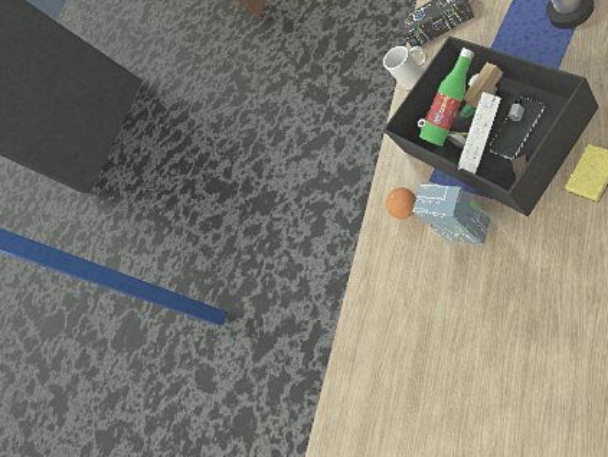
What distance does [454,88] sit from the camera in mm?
1290

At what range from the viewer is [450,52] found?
142.7cm

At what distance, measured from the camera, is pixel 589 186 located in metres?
1.137

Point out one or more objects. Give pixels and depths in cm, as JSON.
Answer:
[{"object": "bottle", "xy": [447, 101], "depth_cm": 130.0}, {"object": "box", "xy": [451, 214], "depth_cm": 115.7}, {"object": "phone", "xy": [516, 130], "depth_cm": 131.0}, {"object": "mug", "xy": [408, 68], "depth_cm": 151.5}]

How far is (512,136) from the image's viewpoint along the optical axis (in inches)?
51.64

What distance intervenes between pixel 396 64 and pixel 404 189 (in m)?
0.411

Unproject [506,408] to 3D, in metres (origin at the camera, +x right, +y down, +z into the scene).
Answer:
(0.390, 0.343, 1.123)

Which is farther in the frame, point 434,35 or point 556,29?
point 434,35

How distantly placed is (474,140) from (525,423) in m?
0.566

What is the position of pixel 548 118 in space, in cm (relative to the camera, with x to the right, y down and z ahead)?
(56.8, -25.2, 127.6)

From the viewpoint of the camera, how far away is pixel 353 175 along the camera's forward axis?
8.029 ft

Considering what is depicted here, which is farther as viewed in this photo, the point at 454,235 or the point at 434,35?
the point at 434,35

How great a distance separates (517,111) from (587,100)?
0.170 m

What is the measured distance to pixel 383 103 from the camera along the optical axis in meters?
2.497

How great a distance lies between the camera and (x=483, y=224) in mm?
1261

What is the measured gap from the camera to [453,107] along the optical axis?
1305 millimetres

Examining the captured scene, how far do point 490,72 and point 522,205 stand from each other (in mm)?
336
